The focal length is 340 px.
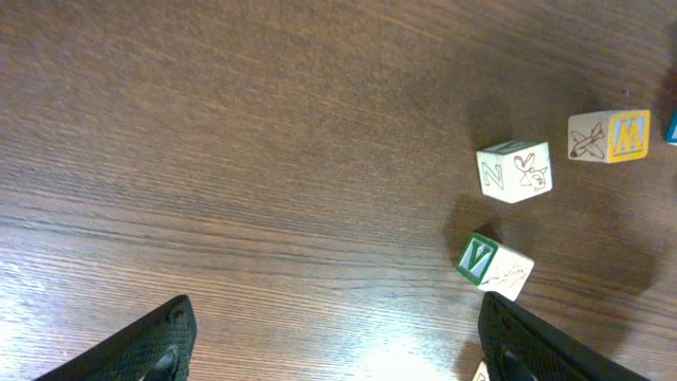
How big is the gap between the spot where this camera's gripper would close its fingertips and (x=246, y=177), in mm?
129

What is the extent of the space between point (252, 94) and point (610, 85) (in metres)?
0.249

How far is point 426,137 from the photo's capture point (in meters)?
0.222

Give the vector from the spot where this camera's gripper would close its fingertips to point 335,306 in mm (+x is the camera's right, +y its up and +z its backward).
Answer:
(-1, -43, -136)

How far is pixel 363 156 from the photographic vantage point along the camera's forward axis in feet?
0.709

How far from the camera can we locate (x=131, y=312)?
0.674ft

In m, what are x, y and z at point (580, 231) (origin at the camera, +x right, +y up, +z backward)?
(0.184, -0.030, -0.260)

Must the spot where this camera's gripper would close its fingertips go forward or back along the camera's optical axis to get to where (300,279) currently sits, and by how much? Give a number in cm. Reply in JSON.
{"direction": "forward", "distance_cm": 12.7}

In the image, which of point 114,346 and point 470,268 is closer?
point 114,346

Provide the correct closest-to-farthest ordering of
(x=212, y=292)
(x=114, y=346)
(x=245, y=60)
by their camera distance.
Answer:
(x=114, y=346), (x=245, y=60), (x=212, y=292)

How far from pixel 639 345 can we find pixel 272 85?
14.54 inches

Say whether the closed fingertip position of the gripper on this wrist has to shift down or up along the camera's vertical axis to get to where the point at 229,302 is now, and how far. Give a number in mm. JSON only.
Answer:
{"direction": "down", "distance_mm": 36}

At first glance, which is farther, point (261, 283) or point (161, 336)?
point (261, 283)

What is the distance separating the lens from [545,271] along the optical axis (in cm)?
26.0

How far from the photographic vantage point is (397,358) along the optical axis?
24.8 centimetres

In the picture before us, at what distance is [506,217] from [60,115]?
281 millimetres

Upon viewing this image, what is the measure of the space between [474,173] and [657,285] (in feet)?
0.674

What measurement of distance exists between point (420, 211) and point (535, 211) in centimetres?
9.1

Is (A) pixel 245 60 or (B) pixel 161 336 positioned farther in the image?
(A) pixel 245 60

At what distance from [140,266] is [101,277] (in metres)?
0.022

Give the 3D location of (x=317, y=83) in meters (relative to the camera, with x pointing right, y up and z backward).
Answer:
(-0.013, 0.064, -0.203)

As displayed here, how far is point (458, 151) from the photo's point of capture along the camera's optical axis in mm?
228

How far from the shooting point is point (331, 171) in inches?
8.42

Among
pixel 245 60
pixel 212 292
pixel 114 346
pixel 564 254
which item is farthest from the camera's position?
pixel 564 254

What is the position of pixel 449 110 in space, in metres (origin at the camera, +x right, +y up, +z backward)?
(0.071, 0.052, -0.221)

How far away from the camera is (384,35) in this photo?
20.5 cm

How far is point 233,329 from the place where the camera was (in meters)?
0.220
